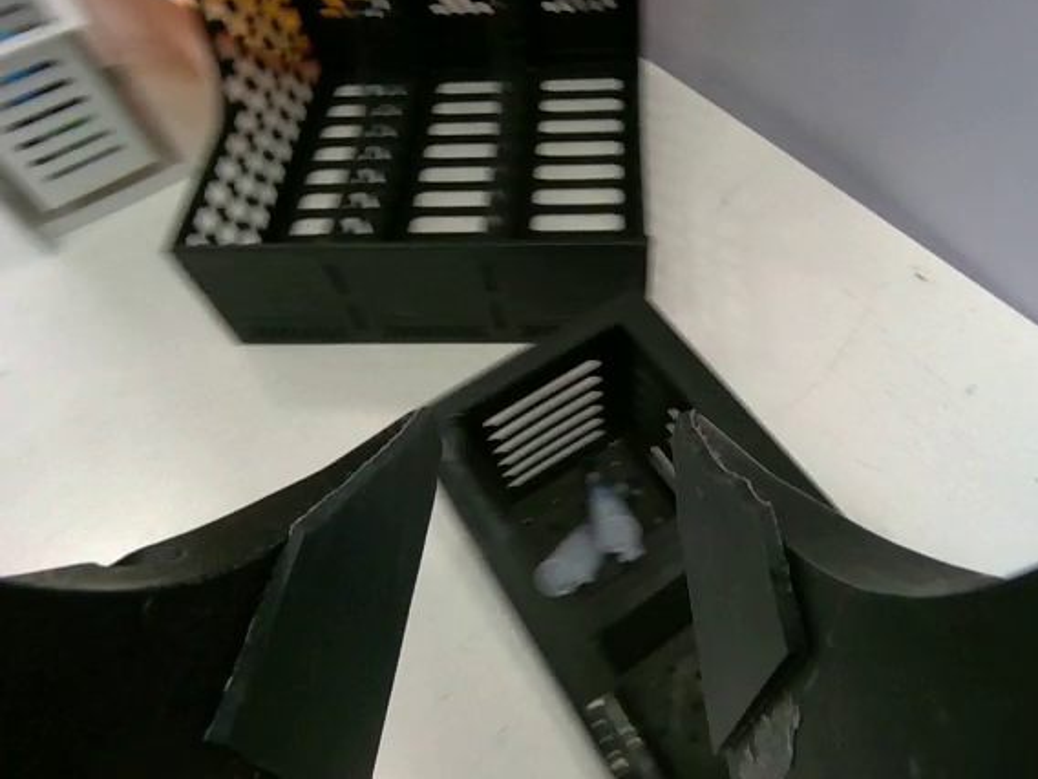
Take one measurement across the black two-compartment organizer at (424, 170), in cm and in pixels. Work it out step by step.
True size: about 27.2 cm
Edges: (223, 121), (638, 121)
Size in the image = 638 - 223 = 415 px
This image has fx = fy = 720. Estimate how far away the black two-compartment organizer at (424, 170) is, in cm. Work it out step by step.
Distance from the camera = focal length * true size / size in the image = 720 * 27.2 / 415 = 47.2 cm
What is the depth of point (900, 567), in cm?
7.1
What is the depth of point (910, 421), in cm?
39.6
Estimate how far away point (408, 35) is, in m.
0.541
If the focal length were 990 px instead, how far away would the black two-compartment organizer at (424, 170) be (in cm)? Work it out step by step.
Distance from the camera = focal length * true size / size in the image = 990 * 27.2 / 415 = 64.9 cm
